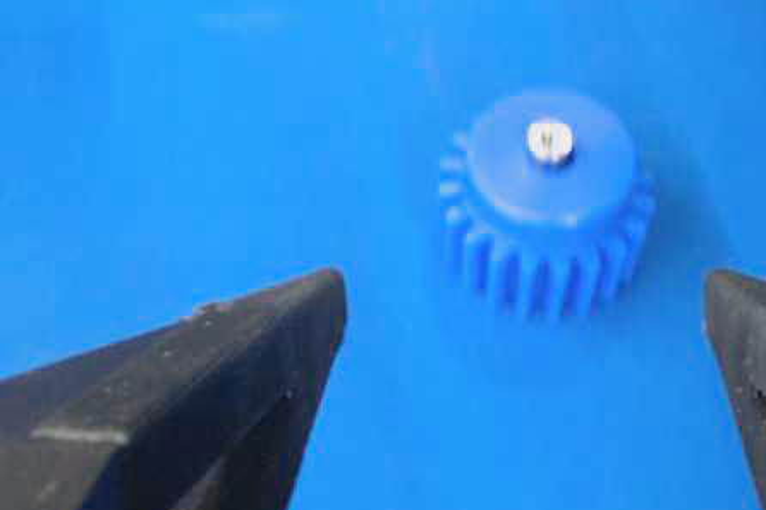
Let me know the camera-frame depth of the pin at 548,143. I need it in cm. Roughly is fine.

31 cm.

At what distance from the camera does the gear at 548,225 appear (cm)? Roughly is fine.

Approximately 30 cm.

